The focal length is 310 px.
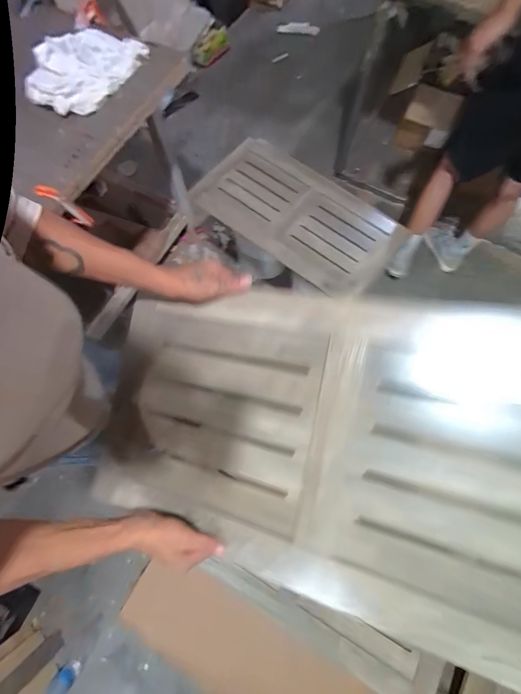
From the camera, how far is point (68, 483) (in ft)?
4.193

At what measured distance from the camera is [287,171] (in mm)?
1202

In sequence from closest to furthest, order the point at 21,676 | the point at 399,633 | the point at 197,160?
the point at 399,633 → the point at 21,676 → the point at 197,160

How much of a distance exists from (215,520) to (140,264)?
39.0cm

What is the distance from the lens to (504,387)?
34.8 centimetres

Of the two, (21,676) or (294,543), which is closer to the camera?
(294,543)

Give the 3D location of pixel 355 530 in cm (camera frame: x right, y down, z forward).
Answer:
(12.1, 23.4, 39.1)

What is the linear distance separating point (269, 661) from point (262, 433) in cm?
110.0

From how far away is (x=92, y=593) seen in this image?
115.3cm

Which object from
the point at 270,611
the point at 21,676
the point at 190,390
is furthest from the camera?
the point at 21,676

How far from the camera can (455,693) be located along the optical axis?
98.7 centimetres

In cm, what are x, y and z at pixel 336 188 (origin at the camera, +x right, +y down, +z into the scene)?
(29.6, -61.9, 119.5)

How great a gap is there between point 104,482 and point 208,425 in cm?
22.0

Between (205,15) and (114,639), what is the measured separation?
10.472 ft

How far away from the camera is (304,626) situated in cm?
74.3

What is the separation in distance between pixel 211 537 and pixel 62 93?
3.560 feet

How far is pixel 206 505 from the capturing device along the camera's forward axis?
0.457m

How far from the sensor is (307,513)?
1.328 feet

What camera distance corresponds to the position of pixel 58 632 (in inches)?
44.68

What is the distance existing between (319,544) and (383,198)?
1732mm

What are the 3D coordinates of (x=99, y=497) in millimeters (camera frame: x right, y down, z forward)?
(-273, 254, 519)

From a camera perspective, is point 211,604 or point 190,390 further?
point 211,604
